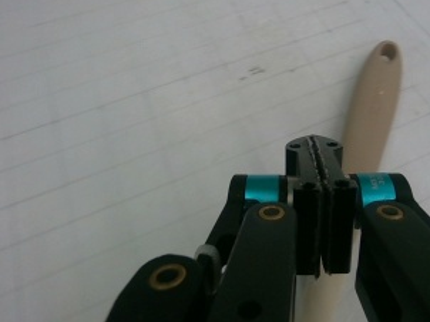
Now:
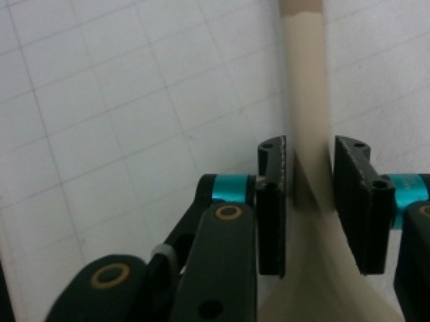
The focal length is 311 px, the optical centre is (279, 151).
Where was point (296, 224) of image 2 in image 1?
out of view
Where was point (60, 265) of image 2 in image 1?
out of view
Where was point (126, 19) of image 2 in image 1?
[116, 215]
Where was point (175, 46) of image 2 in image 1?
[157, 241]
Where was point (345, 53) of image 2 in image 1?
hidden
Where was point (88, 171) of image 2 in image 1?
out of view
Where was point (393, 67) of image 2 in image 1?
hidden
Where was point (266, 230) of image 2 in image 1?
on the gripper
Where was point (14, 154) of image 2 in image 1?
out of view
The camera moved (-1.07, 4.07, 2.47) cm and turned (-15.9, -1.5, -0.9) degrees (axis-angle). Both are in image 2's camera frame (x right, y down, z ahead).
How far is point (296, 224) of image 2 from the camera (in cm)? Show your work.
In image 1: out of view, so can't triangulate
Estimated depth ≈ 9.5 cm
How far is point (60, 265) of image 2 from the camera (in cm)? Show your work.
In image 1: out of view, so can't triangulate
Estimated depth ≈ 10.5 cm
